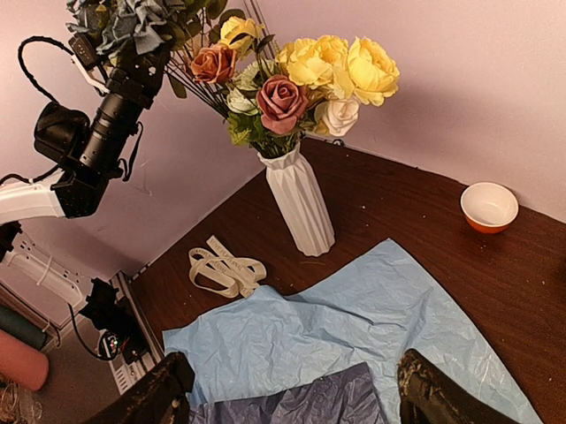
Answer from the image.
Which of the white ribbed vase at x=301, y=208 and the cream ribbon at x=225, y=266 is at the front, depth-wise?
(A) the cream ribbon
(B) the white ribbed vase
-> (B)
From this vantage point, how far off is the small orange-and-white bowl at x=488, y=208?
(A) 0.50 meters
(B) 0.79 meters
-> (A)
Quick check: the white ribbed vase at x=301, y=208 wider than 0.05 meters?
(A) Yes
(B) No
-> (A)
